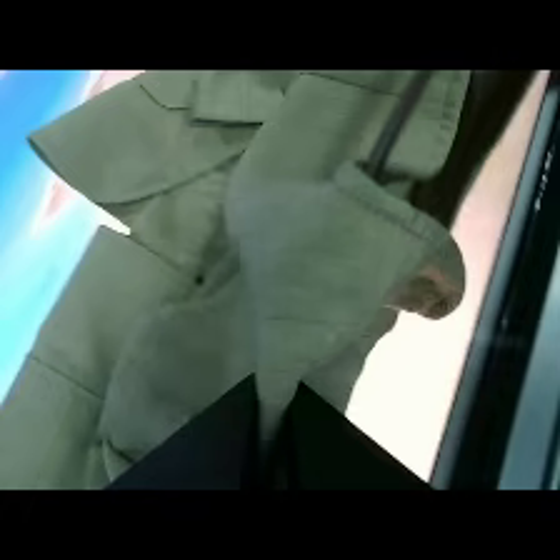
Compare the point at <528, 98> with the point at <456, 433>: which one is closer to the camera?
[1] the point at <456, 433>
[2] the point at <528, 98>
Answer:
[1] the point at <456, 433>
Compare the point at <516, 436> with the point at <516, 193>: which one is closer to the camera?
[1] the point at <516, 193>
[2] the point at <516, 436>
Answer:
[2] the point at <516, 436>
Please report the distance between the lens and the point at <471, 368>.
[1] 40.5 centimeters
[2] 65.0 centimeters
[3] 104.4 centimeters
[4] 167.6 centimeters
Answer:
[1] 40.5 centimeters
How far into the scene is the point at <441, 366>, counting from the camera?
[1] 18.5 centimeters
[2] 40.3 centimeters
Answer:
[2] 40.3 centimeters
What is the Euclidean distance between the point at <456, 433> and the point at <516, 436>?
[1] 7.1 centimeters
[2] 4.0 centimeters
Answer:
[2] 4.0 centimeters
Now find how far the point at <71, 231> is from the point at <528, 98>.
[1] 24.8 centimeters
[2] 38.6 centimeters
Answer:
[2] 38.6 centimeters
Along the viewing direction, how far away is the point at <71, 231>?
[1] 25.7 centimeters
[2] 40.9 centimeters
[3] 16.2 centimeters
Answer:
[2] 40.9 centimeters
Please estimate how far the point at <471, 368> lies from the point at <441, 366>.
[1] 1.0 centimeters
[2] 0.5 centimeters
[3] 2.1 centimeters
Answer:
[3] 2.1 centimeters
